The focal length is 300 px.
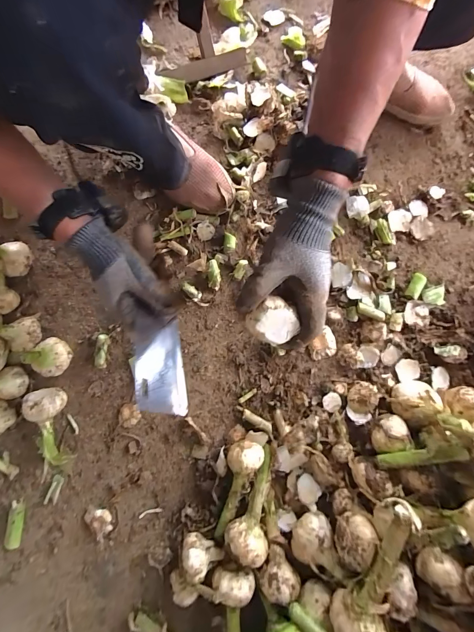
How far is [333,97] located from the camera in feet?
0.83

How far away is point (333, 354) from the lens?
0.50 metres

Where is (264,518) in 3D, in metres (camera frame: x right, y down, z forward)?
(0.033, 0.276, 0.466)

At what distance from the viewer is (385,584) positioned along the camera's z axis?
0.38 metres

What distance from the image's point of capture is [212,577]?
44.8 centimetres

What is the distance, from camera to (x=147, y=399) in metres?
0.29

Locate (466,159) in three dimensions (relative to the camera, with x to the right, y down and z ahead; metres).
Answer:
(0.399, -0.282, 0.535)

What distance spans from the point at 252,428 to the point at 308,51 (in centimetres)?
67.0

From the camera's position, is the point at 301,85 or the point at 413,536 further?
the point at 301,85

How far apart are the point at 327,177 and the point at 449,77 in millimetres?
532

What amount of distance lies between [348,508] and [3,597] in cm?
49.8

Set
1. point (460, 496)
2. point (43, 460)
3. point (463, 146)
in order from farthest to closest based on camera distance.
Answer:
point (463, 146)
point (43, 460)
point (460, 496)

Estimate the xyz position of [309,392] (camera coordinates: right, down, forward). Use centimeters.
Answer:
(10.8, 11.2, 49.8)

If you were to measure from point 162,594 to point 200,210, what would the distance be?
566 mm

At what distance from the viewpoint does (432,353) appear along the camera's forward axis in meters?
0.50

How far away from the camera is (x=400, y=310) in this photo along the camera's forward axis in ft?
1.64

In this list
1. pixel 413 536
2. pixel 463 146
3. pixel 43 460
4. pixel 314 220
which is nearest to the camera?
pixel 314 220

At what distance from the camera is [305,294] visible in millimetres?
289

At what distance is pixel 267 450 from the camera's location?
481mm

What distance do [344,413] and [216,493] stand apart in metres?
0.22

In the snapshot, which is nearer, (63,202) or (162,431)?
(63,202)

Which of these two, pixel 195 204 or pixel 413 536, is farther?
pixel 195 204

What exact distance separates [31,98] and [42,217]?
0.599 feet
